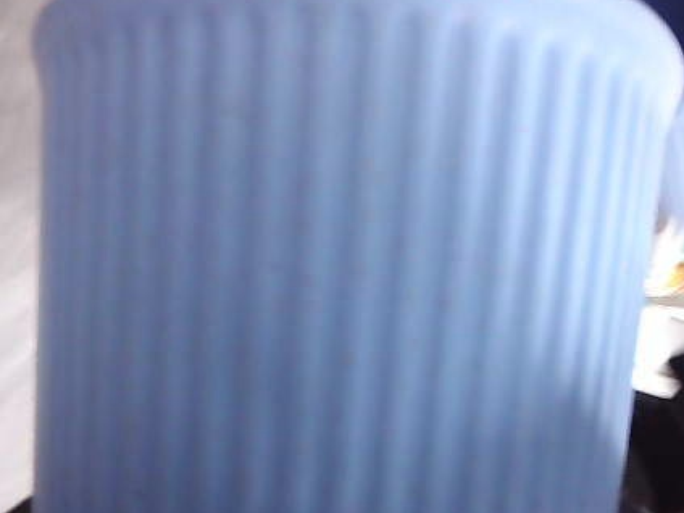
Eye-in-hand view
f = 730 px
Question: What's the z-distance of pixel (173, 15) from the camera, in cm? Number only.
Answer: 6.1

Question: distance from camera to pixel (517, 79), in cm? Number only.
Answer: 6.1

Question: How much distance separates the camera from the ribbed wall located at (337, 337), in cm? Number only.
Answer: 5.9

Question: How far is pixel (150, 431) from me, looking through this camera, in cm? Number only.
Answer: 6.2

